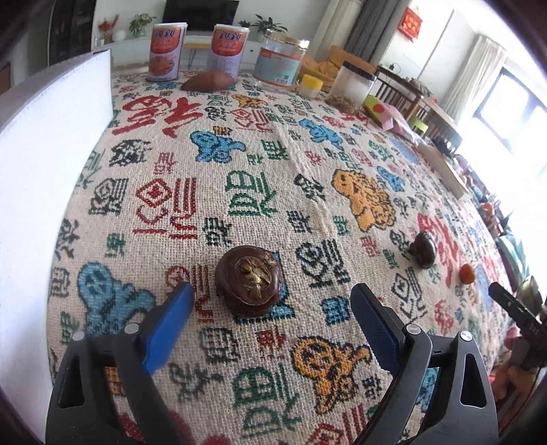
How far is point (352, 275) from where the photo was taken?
0.160 metres

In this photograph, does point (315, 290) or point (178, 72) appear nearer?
point (315, 290)

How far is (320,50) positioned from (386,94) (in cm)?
99.2

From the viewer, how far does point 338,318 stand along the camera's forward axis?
135 millimetres

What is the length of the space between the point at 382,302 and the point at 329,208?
0.099 metres

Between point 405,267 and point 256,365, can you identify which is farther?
point 405,267

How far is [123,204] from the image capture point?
13.6cm

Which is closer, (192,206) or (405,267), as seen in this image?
(192,206)

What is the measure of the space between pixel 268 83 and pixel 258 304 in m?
0.389

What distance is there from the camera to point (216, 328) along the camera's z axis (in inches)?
4.37

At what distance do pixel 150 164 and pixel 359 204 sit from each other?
0.708ft

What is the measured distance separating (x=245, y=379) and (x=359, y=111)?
1.952 feet

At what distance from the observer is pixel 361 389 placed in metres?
0.106

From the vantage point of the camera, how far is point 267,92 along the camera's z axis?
0.347 m

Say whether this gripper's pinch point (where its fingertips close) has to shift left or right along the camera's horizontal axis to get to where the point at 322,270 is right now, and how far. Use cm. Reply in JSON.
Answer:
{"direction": "right", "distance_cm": 4.0}

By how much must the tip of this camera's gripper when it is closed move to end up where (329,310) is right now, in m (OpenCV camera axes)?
(0.042, 0.024, 0.007)

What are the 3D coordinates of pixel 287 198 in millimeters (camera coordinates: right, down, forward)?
(15, -25, 188)

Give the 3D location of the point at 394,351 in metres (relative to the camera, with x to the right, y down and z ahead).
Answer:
(0.048, 0.048, 0.061)

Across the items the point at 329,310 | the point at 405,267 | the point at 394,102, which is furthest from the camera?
the point at 394,102

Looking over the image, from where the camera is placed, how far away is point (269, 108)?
0.299 metres

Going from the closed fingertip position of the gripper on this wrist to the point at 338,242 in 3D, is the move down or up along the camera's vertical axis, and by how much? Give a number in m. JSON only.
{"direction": "up", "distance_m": 0.021}

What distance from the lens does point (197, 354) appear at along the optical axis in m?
0.098

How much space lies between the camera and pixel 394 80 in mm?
1497

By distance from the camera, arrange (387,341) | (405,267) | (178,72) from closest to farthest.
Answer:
(387,341) < (405,267) < (178,72)

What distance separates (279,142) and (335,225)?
122mm

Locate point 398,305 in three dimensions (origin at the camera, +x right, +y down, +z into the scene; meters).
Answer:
(0.113, 0.070, 0.154)

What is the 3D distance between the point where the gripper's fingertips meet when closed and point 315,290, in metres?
0.036
